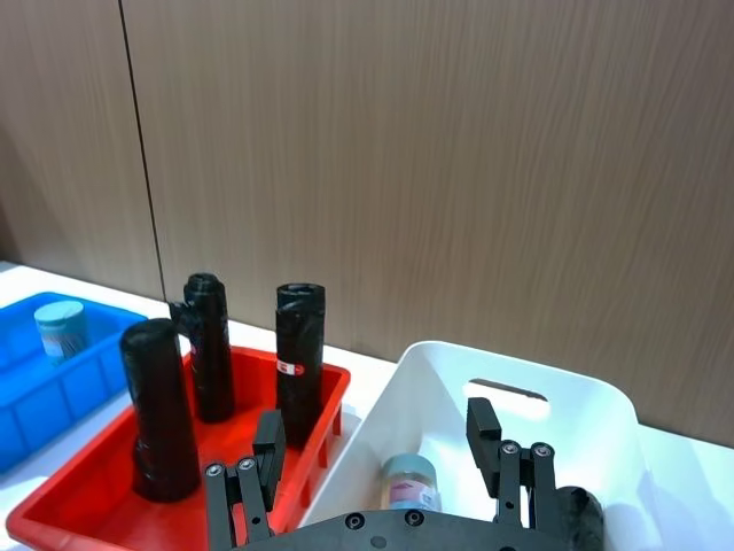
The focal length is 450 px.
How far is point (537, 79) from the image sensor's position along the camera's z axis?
429mm

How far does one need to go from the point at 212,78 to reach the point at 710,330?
629 millimetres

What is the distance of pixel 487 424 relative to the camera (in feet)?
0.490

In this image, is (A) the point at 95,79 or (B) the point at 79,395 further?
(A) the point at 95,79

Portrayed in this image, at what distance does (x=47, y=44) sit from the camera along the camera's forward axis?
2.022ft

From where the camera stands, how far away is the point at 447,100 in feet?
1.530

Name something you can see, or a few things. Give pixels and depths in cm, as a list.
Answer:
- blue box (34,383): 42.0 cm
- white box (506,373): 43.1 cm

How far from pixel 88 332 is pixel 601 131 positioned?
0.610 metres

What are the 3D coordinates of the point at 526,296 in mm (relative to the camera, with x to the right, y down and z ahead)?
(187, 24, 520)

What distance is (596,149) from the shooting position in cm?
43.5

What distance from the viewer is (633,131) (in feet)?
1.371

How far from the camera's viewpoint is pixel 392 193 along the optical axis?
527 mm

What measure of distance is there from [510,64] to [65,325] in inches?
21.72

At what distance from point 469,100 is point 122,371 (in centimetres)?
48.7

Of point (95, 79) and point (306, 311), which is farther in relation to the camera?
point (95, 79)

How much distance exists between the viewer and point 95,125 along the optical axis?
25.26 inches

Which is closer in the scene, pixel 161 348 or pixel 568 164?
pixel 161 348

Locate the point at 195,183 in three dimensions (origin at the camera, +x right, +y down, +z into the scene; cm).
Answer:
(-23.3, -12.8, 61.9)
